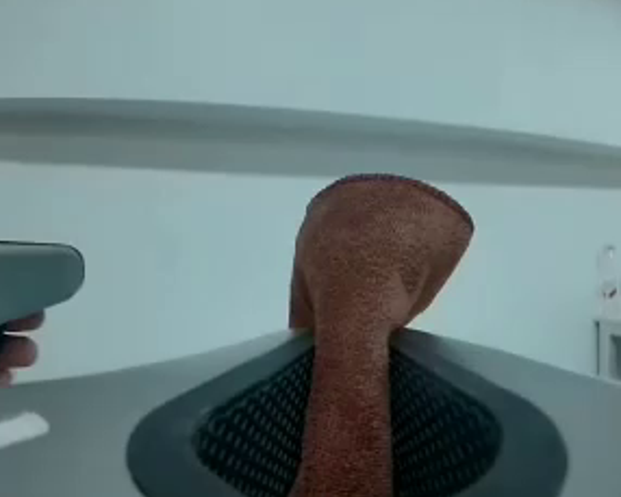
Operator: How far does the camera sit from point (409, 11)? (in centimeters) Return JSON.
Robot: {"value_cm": 88.4}
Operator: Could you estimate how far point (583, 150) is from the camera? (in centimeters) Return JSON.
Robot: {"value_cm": 101.8}
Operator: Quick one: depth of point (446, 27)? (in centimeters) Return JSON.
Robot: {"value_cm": 89.5}
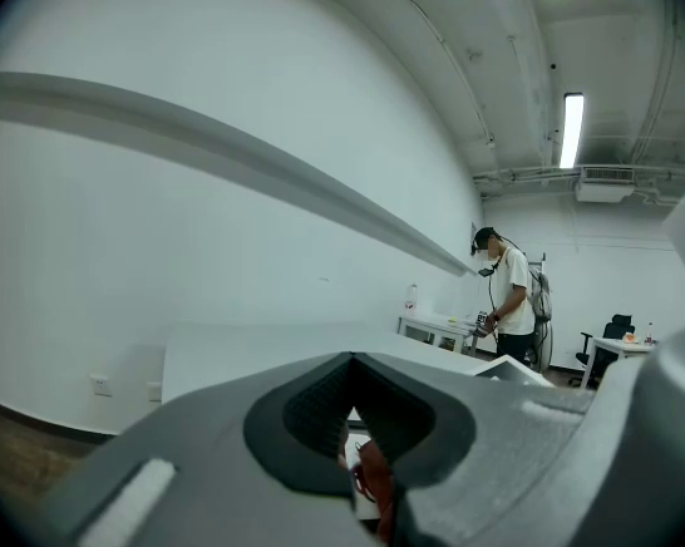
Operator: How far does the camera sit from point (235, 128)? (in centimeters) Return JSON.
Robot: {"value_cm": 53.3}
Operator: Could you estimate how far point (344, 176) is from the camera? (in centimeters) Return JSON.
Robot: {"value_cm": 87.5}
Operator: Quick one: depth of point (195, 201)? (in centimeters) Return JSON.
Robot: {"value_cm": 59.8}
